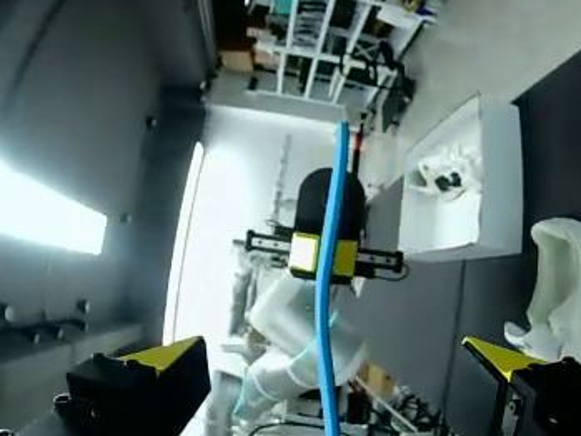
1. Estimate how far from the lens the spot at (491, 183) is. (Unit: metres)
0.52
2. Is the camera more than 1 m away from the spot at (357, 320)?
Yes
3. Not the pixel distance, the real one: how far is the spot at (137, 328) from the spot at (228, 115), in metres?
3.45
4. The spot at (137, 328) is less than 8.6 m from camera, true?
Yes
